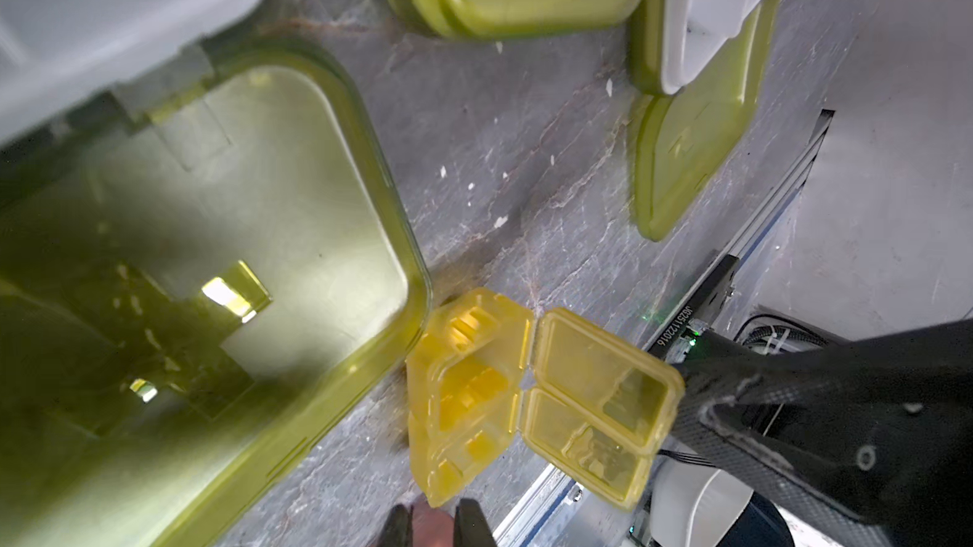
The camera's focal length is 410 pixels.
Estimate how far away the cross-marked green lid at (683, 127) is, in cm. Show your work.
Actual span ≈ 10.5 cm
Endpoints: (633, 193), (776, 7)
Span in pixels = √((776 - 633)² + (193 - 7)²) = 235 px
Depth = focal length × actual span / span in pixels = 410 × 10.5 / 235 = 18.3 cm
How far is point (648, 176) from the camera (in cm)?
16.4
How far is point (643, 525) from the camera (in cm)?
71.8
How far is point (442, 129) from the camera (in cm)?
9.9
